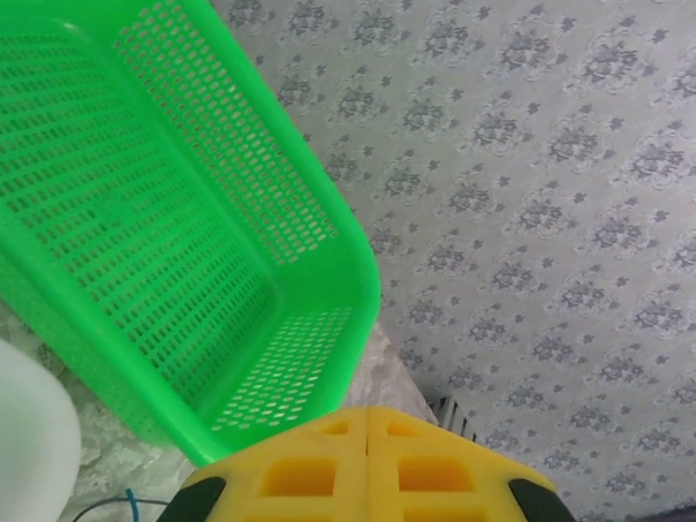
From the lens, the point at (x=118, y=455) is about 271 millimeters away.
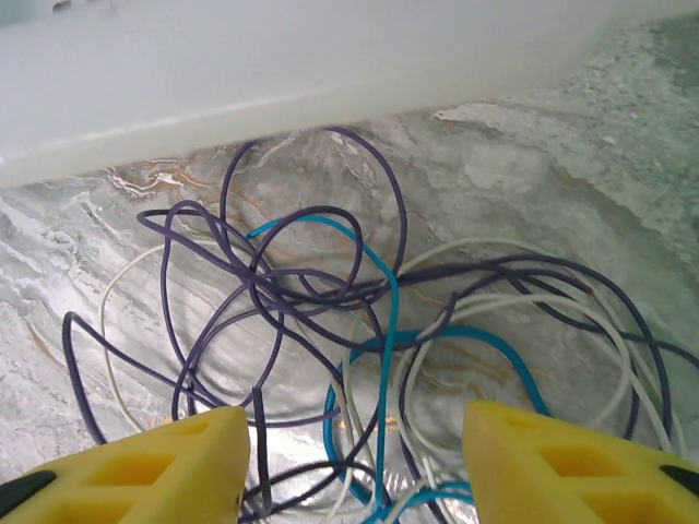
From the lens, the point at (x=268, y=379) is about 148 millimeters away.
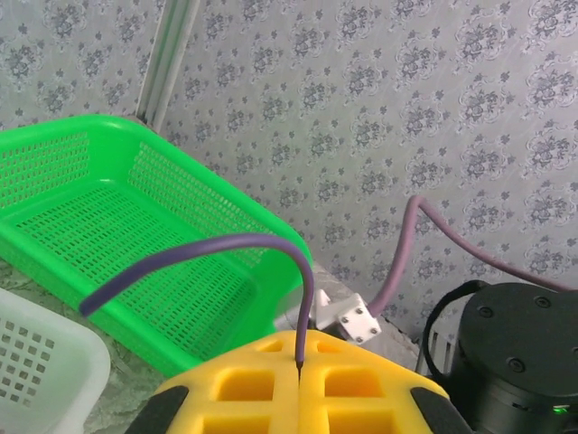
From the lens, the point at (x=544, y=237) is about 539 millimeters away.
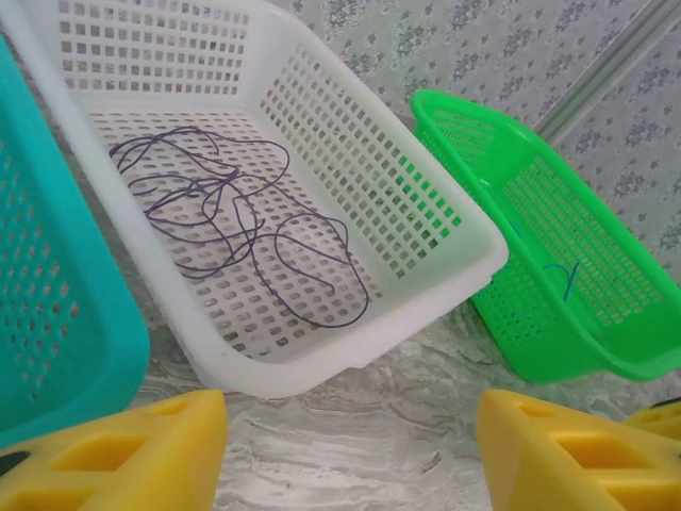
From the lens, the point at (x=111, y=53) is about 342 millimeters away.
